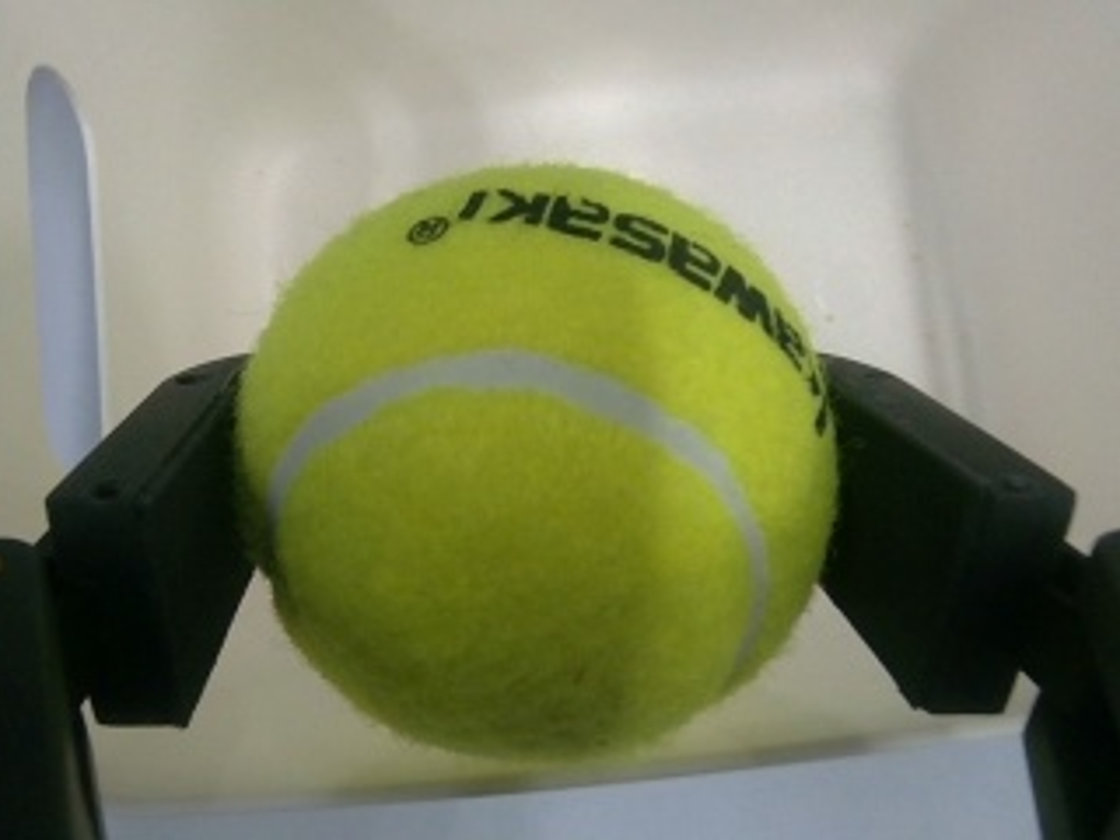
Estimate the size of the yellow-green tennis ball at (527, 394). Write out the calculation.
Real size ~ 6.2 cm
Edge pixels: (488, 169), (591, 755)
Size in the image = sqrt((591 - 488)**2 + (755 - 169)**2) = 595 px
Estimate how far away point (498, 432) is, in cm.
6.9
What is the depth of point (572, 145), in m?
0.249
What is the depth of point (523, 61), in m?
0.238
